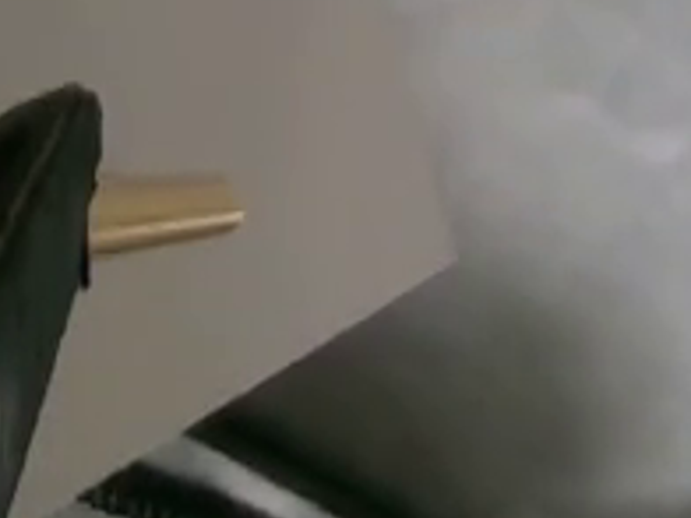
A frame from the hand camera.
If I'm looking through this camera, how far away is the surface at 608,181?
76.2 cm
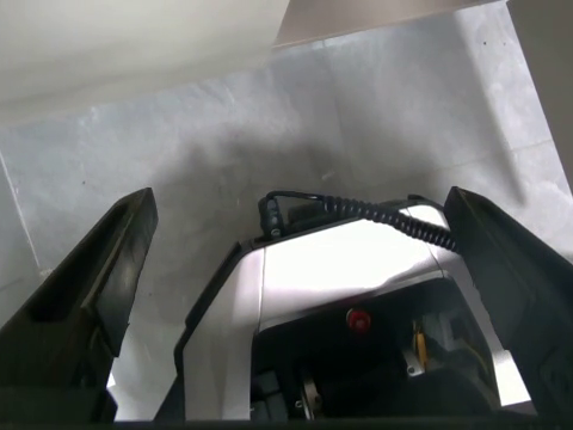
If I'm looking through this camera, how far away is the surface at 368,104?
70.0 cm
